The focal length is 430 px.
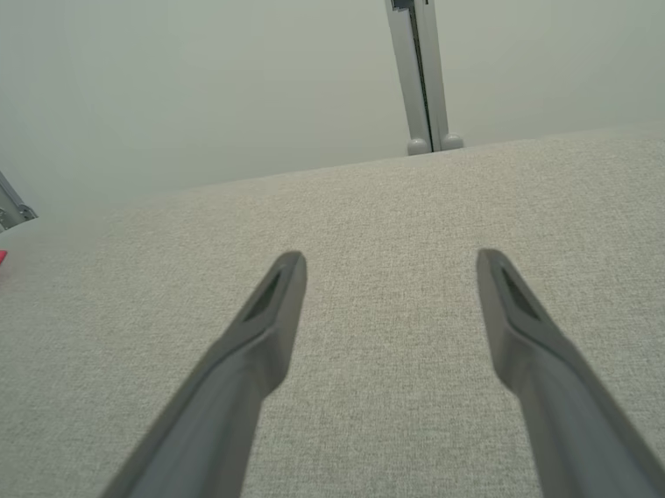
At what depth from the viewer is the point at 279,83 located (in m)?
0.80

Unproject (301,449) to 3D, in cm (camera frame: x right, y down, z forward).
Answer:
(-1.5, 10.3, 22.9)

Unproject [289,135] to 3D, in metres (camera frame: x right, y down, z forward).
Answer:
(-0.083, -0.227, 0.864)

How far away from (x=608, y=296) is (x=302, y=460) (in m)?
0.20

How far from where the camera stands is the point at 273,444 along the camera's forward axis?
0.23 meters

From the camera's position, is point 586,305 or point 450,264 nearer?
point 586,305

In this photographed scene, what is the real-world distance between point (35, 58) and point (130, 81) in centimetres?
19.5

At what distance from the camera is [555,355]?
74mm

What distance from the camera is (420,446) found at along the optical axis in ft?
0.69

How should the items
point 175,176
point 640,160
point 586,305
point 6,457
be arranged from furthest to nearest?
point 175,176, point 640,160, point 6,457, point 586,305

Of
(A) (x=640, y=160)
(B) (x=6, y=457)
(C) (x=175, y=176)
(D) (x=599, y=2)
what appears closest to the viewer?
(B) (x=6, y=457)

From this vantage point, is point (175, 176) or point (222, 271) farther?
point (175, 176)

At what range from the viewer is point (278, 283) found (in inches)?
3.95

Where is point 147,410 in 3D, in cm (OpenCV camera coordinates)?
(-11.1, 9.8, 27.7)

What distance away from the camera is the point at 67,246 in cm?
50.2

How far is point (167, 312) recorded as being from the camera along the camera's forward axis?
1.135ft

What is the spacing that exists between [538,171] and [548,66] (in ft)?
1.41

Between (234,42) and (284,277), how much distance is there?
0.79 metres

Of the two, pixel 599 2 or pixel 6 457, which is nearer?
pixel 6 457

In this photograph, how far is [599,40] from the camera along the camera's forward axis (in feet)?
2.09

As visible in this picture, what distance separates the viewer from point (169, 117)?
893 mm

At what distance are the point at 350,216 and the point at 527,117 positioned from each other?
20.98 inches

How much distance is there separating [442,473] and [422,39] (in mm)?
690
